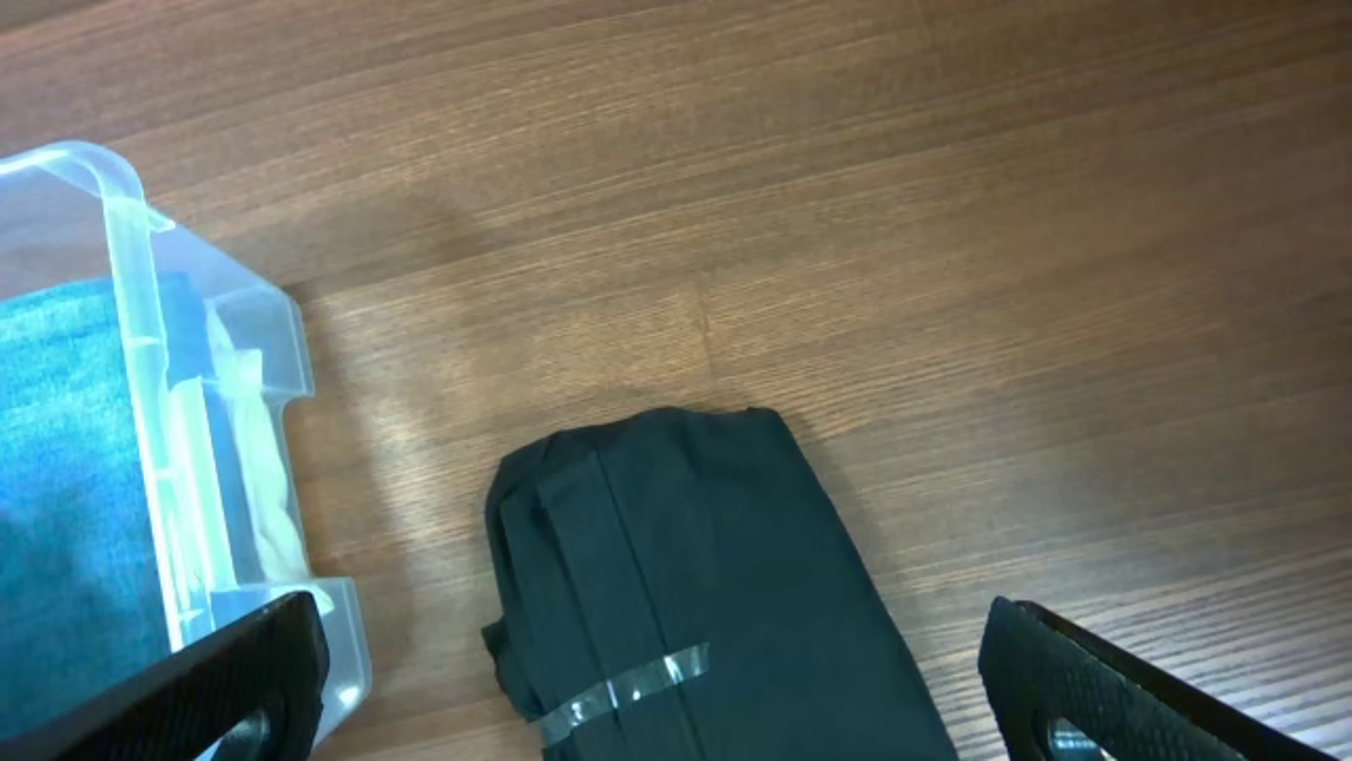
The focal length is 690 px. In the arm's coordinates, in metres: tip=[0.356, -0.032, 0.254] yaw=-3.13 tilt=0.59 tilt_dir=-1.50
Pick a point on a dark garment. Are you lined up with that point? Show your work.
Dark garment: at (672, 548)
Going straight down, the gripper lands at: (689, 531)
Error right in the image ≈ -0.007 m
Error up in the image ≈ -0.007 m
Image right, in the arm's axes = (cos(yaw), sin(yaw)) = (cos(-3.13), sin(-3.13)) = (-1.000, -0.012)
Image up, in the arm's axes = (-sin(yaw), cos(yaw)) = (0.012, -1.000)
Move = error right × image right + error up × image up = -0.007 × (-1.000, -0.012) + (-0.007) × (0.012, -1.000) = (0.007, 0.007) m
New position = tip + move = (0.356, -0.032) + (0.007, 0.007) = (0.363, -0.025) m
Distance to move = √(0.007² + 0.007²) = 0.010 m
Lined up (within 0.02 m)? 0.010 < 0.02, so yes
